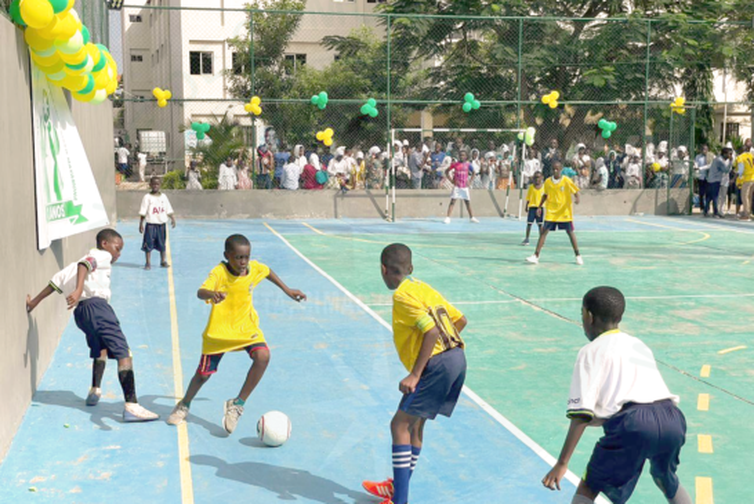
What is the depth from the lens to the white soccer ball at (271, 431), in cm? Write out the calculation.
Edge pixels: (273, 410), (273, 447)
Physical span across the line of sight ≈ 26.5 cm
Span in the image = 447 − 410 = 37 px
Focal length ≈ 870 px
Depth = focal length × physical span / span in the image = 870 × 26.5 / 37 = 623.1 cm
